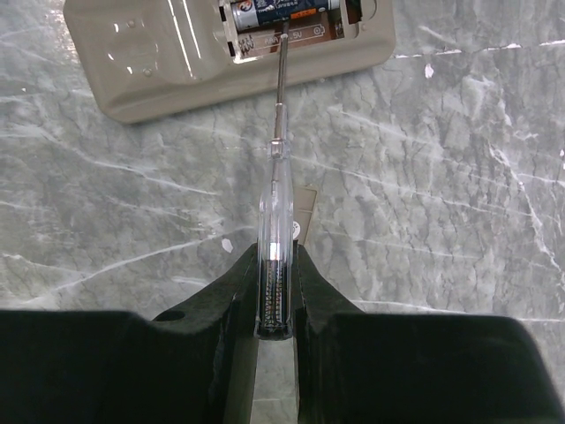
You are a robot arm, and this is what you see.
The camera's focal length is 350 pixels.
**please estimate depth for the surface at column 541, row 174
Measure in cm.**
23 cm

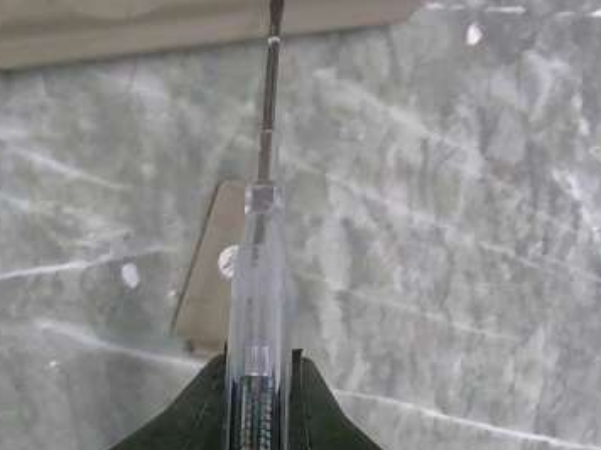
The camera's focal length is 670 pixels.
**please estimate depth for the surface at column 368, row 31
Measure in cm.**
22 cm

